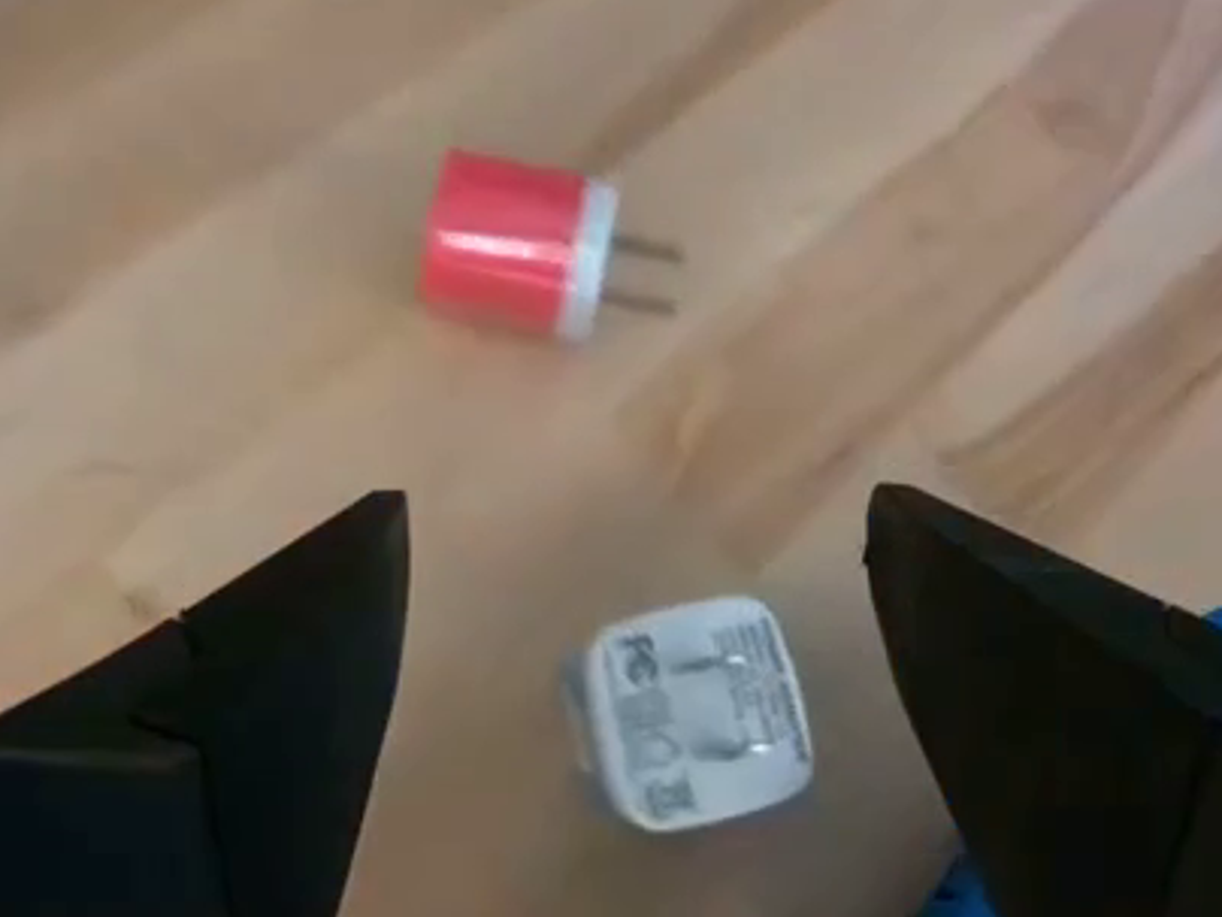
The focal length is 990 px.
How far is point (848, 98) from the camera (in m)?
0.244
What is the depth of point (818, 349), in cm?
21.9
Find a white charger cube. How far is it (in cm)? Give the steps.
Pixel: (682, 685)
Edge pixels: (583, 743), (800, 689)
Apparent span = √((800 - 583)² + (743 - 689)²) = 224 px
Real span ≈ 3.6 cm
Distance = focal length × real span / apparent span = 990 × 3.6 / 224 = 15.9 cm
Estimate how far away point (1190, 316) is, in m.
0.234
